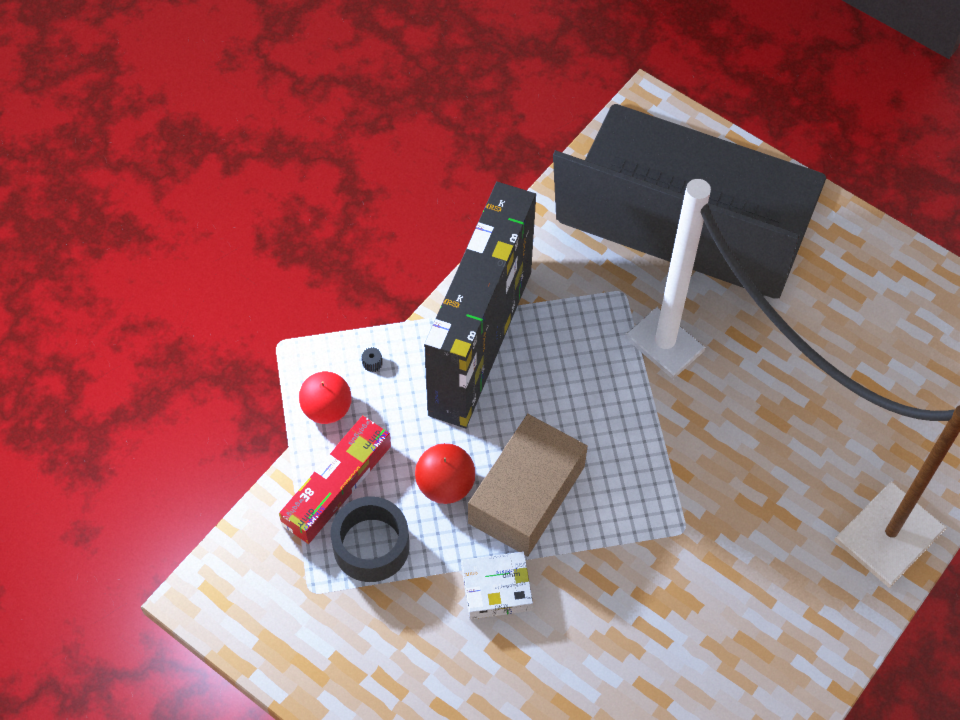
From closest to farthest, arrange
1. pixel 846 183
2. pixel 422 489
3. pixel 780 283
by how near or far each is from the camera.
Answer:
1. pixel 422 489
2. pixel 780 283
3. pixel 846 183

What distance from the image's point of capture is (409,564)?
2.088 meters

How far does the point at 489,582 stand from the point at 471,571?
28 millimetres

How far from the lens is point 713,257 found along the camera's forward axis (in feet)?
7.358

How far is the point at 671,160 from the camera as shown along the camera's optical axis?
239.4 cm

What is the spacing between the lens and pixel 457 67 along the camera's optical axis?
3.275 meters

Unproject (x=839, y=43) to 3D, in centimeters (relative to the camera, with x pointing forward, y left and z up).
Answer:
(331.3, -74.8, 65.9)

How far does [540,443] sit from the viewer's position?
6.889 ft

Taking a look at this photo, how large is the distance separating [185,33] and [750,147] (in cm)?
140.4

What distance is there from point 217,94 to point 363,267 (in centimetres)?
51.9

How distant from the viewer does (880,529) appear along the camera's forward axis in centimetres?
210.1

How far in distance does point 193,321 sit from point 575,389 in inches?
40.08

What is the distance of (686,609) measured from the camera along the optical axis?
206.1cm

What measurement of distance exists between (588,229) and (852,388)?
0.542m

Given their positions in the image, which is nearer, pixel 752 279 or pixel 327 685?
pixel 327 685

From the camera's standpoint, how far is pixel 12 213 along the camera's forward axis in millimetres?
3091

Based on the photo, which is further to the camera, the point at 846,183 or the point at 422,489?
the point at 846,183

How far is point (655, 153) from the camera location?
2.401m

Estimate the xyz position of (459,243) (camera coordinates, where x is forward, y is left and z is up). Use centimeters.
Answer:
(306.5, 3.9, 22.4)

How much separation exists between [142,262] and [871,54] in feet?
5.069

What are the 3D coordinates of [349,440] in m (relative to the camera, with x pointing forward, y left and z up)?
(2.129, 0.175, -0.108)

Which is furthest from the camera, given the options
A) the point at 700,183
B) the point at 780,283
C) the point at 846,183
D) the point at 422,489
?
the point at 846,183

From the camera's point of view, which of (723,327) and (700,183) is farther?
(723,327)
